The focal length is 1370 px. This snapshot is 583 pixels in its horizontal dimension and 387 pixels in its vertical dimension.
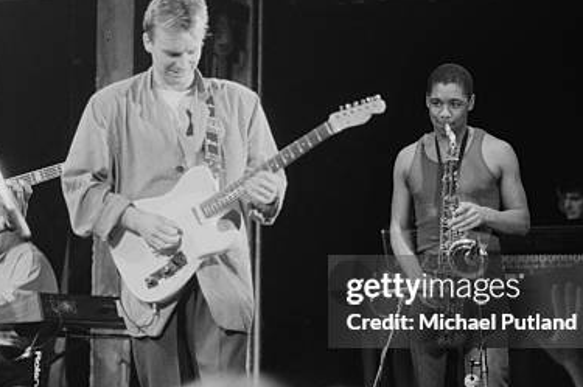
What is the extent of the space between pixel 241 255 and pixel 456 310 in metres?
0.98

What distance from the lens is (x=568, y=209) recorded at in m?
6.95

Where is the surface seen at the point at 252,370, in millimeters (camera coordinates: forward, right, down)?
(6652, -189, 861)

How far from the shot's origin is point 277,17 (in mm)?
7074

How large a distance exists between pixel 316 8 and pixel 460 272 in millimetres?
1825

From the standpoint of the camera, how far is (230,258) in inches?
236

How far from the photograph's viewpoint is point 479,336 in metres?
6.02

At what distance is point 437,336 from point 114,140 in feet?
5.52

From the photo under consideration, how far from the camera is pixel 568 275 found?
20.4 ft

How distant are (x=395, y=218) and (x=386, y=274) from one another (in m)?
0.27

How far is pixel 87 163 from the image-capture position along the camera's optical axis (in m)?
6.12

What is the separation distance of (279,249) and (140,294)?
1057 millimetres

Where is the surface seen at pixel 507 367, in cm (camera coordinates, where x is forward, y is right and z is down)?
(606, 95, 77)

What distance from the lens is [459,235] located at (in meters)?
6.15

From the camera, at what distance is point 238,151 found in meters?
6.02

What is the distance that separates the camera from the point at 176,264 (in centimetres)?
589

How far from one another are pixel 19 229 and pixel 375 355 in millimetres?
2263

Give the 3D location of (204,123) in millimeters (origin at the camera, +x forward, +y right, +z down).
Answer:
(6038, -384, -309)
